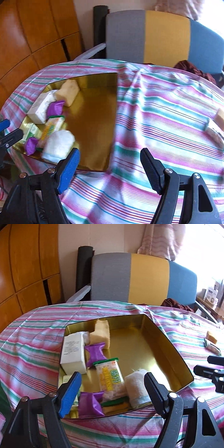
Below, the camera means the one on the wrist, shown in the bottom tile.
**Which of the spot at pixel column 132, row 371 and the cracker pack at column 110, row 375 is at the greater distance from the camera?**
The spot at pixel column 132, row 371.

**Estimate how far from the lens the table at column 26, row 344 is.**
31.4 centimetres.

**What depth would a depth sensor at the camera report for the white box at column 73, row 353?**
22.1 centimetres.

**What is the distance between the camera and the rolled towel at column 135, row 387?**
16.5 centimetres.

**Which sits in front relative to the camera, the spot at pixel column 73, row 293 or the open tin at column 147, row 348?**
The open tin at column 147, row 348.

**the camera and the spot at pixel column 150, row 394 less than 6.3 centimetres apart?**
Nope.

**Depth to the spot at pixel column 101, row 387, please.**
19.2 centimetres.

